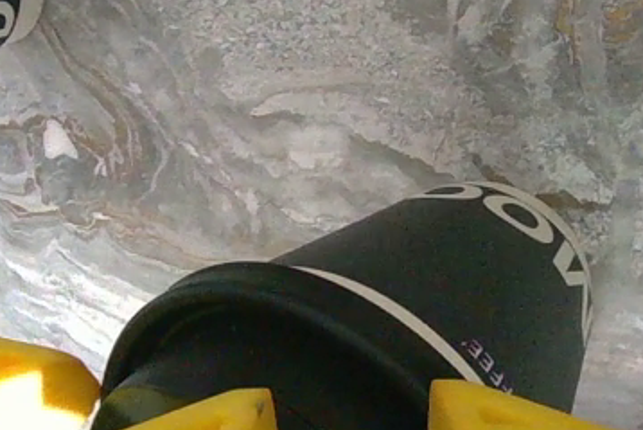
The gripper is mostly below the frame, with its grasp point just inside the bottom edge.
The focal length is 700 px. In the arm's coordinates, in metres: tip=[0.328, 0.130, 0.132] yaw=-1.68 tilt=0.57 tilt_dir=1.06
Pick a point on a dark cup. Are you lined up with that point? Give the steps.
Dark cup: at (469, 276)
Spot straight below the gripper: (387, 383)
Offset right in the picture ≈ -0.001 m
Offset up in the picture ≈ 0.002 m
Picture right, in the arm's axes = (cos(yaw), sin(yaw)) = (cos(-1.68), sin(-1.68)) = (-0.109, -0.994)
Picture up, in the arm's axes = (-sin(yaw), cos(yaw)) = (0.994, -0.109)
Move = offset right × picture right + offset up × picture up = -0.001 × (-0.109, -0.994) + 0.002 × (0.994, -0.109) = (0.002, 0.001) m
Target = tip + move = (0.328, 0.130) + (0.002, 0.001) = (0.330, 0.131) m
Length of the move = √(0.002² + 0.001²) = 0.002 m
Lined up (within 0.02 m)? 0.002 < 0.02, so yes
